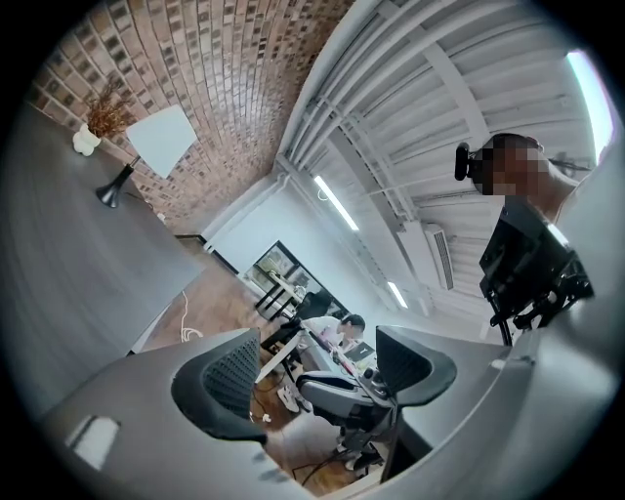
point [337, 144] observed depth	180.5 centimeters
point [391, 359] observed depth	8.4 centimeters
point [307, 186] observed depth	291.0 centimeters
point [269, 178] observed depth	318.9 centimeters
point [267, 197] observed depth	308.2 centimeters
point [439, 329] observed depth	281.4 centimeters
